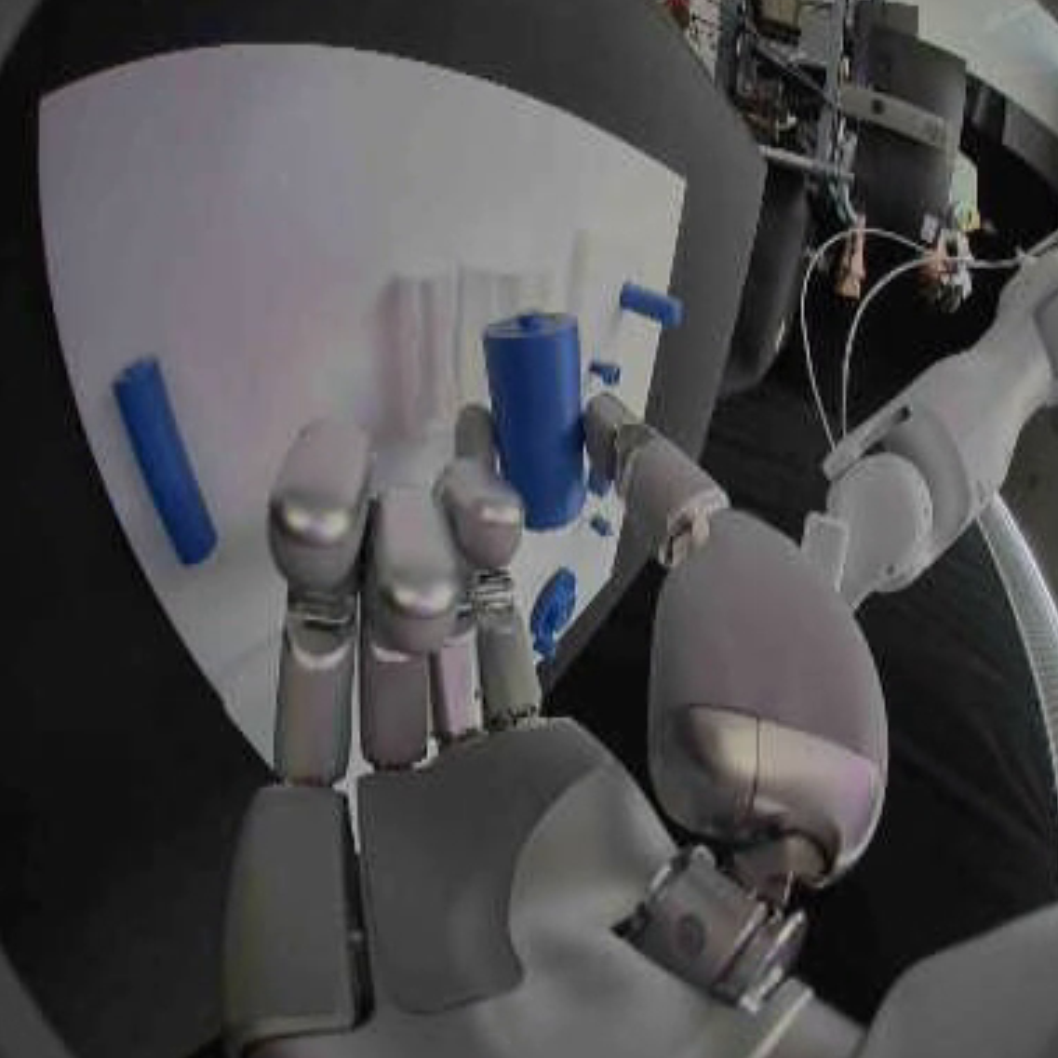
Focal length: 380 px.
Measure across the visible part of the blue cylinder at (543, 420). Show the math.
Real span ≈ 3.0 cm
Edge pixels: (494, 425), (578, 417)
Apparent span = √((578 − 494)² + (425 − 417)²) = 84 px
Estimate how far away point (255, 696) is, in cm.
13.4
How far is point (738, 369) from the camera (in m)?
1.33
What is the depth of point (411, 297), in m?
0.13
